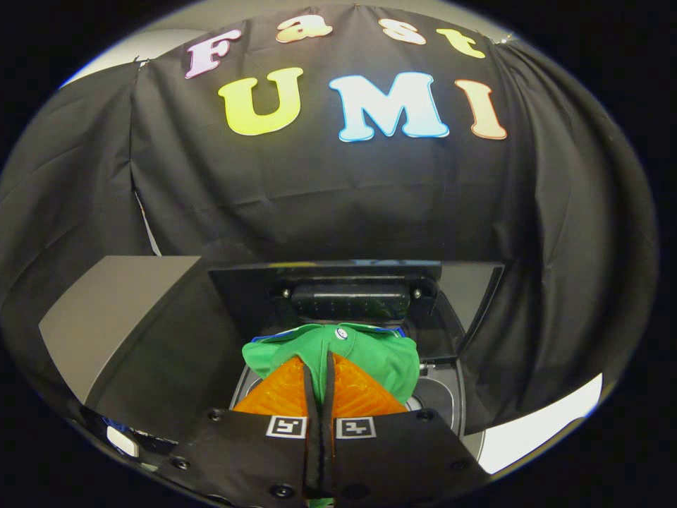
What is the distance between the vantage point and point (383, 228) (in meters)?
0.780

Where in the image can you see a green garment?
(363,353)

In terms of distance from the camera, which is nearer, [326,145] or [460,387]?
[460,387]

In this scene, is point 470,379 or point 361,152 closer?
point 361,152

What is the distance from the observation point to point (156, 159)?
2.068 ft

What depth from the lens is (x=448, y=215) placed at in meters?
0.743

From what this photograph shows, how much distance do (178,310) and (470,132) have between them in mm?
949

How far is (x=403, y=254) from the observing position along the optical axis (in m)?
0.825

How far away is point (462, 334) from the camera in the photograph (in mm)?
295

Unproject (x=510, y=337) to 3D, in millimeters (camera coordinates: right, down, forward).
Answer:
(747, 393, 717)

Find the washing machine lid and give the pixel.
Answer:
[363,281]

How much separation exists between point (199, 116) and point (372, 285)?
921mm

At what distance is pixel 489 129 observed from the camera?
0.575m

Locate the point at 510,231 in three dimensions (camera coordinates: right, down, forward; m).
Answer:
(0.734, -0.118, 0.782)

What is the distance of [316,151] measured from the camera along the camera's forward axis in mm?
692

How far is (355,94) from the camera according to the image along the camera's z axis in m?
0.573

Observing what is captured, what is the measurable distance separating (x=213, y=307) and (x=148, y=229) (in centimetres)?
79.7

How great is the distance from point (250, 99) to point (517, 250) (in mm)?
1248

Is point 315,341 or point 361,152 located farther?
point 361,152
